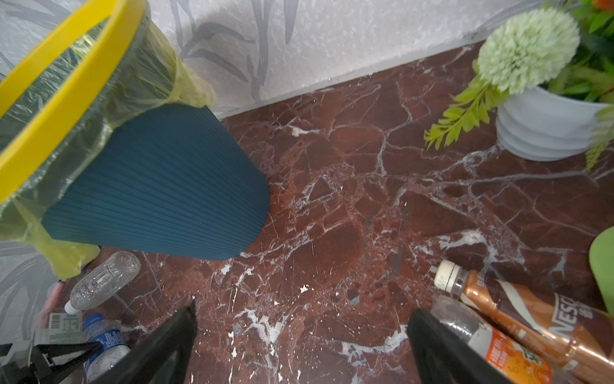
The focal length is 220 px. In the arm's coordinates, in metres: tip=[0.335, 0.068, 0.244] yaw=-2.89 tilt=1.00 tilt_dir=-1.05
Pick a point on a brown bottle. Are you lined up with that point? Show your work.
Brown bottle: at (547, 322)
Where the gripper would land if lowered straight down: (367, 317)
Offset right in the picture ≈ 0.160 m
Offset up in the picture ≈ -0.002 m
Picture right, in the arm's axes = (cos(yaw), sin(yaw)) = (cos(-2.89), sin(-2.89)) = (-0.969, -0.249)
Picture up, in the arm's axes = (-sin(yaw), cos(yaw)) = (0.249, -0.969)
Move = offset right × picture right + offset up × picture up = 0.160 × (-0.969, -0.249) + (-0.002) × (0.249, -0.969) = (-0.156, -0.038) m
Goal = tip + move = (0.335, 0.068) + (-0.156, -0.038) = (0.179, 0.030) m
Distance to move = √((-0.156)² + (-0.038)²) = 0.161 m
Lined up (within 0.02 m)? 0.161 ≥ 0.02, so no
